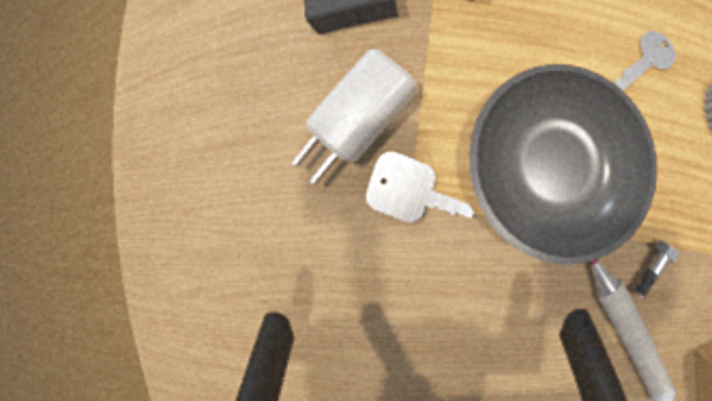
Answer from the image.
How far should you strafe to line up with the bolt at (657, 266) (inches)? 4.4 in to the right
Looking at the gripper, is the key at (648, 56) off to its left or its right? Right
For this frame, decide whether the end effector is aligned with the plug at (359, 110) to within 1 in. No
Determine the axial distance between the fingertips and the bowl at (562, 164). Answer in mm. 66 mm
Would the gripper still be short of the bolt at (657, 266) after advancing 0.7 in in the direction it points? Yes
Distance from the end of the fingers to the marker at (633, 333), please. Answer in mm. 108 mm
